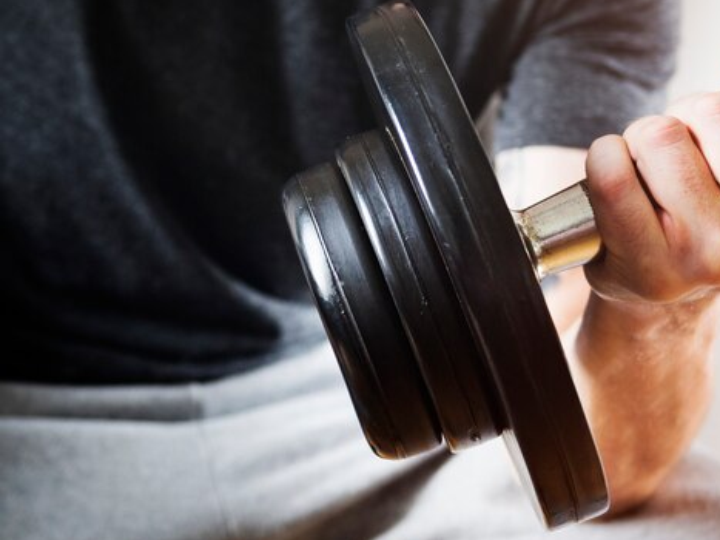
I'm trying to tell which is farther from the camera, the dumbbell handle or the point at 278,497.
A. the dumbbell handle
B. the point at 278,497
B.
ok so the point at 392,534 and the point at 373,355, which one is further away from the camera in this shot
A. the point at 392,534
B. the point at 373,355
A.
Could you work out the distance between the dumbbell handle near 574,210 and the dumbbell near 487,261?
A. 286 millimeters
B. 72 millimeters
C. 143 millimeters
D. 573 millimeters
B.
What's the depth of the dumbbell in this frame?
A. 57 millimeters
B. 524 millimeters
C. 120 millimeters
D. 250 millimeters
B.
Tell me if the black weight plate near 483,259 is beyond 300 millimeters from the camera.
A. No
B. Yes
B.
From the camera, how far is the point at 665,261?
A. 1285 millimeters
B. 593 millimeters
B.
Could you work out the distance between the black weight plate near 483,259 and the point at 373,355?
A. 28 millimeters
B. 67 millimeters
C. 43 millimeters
B.
